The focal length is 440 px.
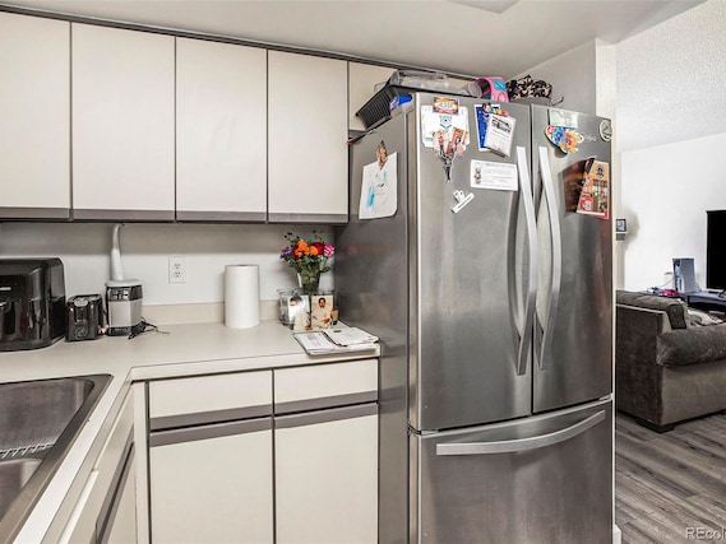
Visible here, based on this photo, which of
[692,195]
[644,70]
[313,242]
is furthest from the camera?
[692,195]

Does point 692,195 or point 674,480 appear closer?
point 674,480

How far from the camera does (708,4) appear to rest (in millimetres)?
2275

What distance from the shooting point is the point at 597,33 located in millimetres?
1864

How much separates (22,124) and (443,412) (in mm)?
1835

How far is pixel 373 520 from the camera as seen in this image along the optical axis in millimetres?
1738

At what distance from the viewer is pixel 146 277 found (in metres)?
2.06

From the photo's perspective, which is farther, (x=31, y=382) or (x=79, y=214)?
(x=79, y=214)

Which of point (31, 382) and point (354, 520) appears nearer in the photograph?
point (31, 382)

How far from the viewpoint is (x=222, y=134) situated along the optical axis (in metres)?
1.85

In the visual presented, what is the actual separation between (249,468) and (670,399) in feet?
9.33

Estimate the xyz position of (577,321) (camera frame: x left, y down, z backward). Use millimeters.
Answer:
(-815, 189, -1677)

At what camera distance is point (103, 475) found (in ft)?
3.34

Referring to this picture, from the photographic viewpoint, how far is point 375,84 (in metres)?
2.05

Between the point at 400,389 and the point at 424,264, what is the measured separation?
0.47 metres

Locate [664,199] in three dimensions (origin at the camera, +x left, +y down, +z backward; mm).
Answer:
(-3800, -917, -5575)

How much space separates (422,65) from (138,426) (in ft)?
6.62

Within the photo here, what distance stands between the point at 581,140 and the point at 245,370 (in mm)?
1502

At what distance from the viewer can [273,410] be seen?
1.58 metres

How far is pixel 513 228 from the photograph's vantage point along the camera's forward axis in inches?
60.7

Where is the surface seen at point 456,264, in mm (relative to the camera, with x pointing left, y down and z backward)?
(-314, -26, -1487)

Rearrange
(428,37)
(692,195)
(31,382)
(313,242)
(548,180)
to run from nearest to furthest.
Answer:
(31,382)
(548,180)
(428,37)
(313,242)
(692,195)

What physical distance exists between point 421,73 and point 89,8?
127 centimetres
